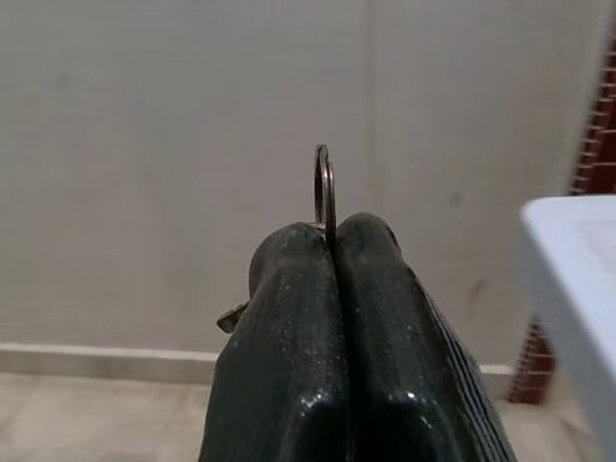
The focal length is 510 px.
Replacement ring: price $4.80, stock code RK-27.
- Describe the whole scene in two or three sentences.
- Two black gripper fingers are pinched together, with a thin metal ring standing up from between their tips and a small piece of metal poking out on the left. Behind them are a plain pale wall and a light floor. The corner of a white surface and a strip of dark red tiles are visible on the right.
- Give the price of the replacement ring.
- $4.80
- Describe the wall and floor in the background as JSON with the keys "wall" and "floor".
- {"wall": "plain pale grey", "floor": "light beige"}
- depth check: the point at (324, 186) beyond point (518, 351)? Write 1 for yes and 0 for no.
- 0
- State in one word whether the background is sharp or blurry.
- Blurry
